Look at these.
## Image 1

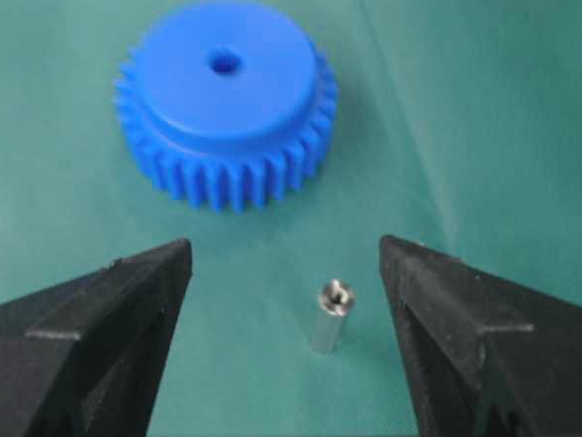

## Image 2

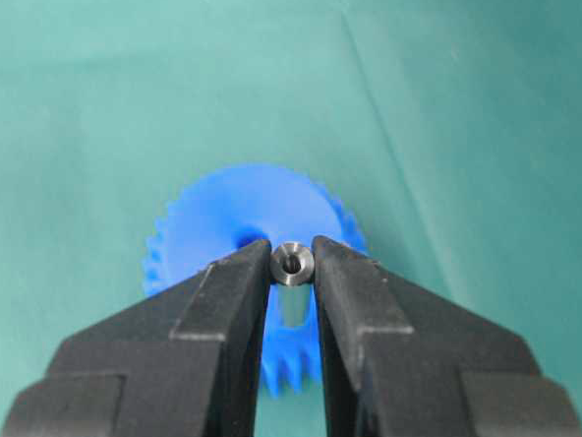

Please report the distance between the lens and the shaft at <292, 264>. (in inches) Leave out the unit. 6.1
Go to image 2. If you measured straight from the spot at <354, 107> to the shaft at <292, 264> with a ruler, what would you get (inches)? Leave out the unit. 6.8
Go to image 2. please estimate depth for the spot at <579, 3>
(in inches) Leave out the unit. 13.2
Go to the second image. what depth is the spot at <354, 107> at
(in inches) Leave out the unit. 12.3
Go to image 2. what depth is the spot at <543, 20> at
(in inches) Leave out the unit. 13.1
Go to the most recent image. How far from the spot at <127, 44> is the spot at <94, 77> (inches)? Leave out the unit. 1.0
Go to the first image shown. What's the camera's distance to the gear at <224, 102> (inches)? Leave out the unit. 9.8
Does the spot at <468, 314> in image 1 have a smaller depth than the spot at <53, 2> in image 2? yes
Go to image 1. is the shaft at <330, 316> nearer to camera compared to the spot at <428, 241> yes
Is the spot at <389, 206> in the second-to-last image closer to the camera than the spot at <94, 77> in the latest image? yes
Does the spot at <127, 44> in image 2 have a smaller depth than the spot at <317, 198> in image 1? no
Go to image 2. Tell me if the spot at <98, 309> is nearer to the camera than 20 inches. yes
